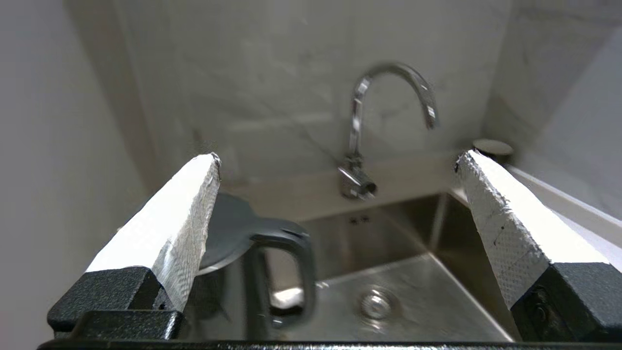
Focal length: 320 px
Seen from the camera, the spot at pixel <103, 161> lies at a depth of 34.2 centimeters.
Relative to the camera, the spot at pixel <9, 228> sits at a depth of 18.2 centimeters.
In this image, the depth of the spot at pixel <484, 296> is roughly 72.8 centimeters.
